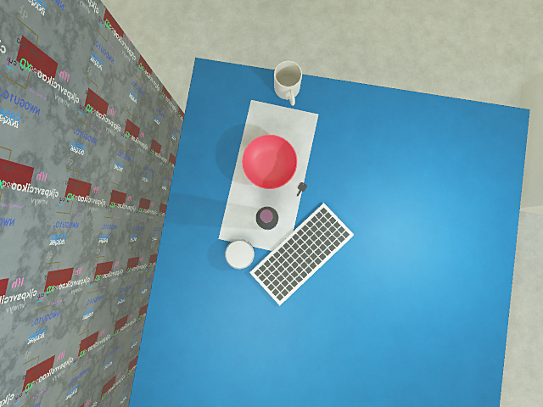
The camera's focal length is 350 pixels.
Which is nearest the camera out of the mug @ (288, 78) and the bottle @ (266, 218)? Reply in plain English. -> The bottle.
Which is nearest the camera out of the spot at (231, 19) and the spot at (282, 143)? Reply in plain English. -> The spot at (282, 143).
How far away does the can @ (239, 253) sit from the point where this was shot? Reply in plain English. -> Roughly 1.002 m from the viewpoint.
